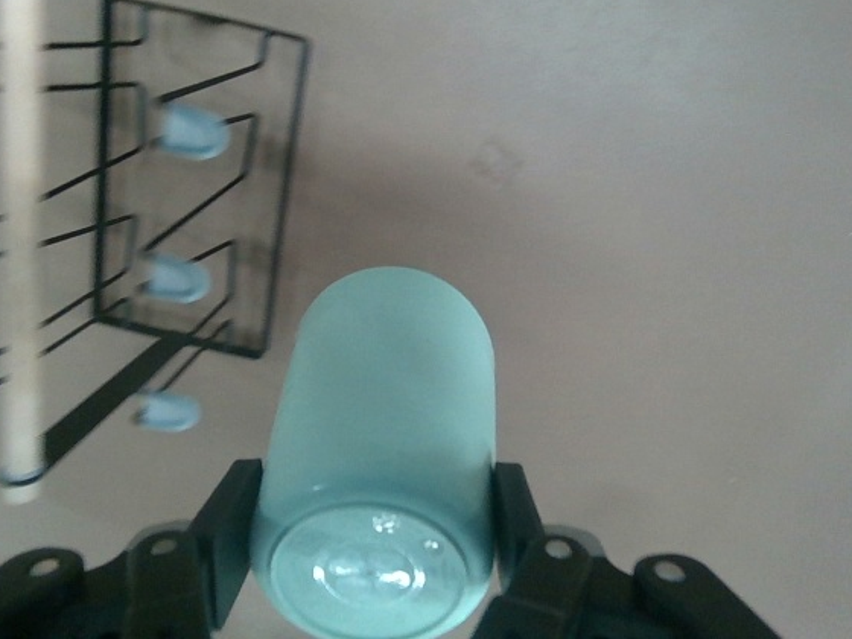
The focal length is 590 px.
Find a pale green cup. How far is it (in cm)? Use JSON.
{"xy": [371, 533], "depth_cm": 12.6}
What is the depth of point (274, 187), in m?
0.401
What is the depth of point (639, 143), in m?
0.374
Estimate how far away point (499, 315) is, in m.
0.419
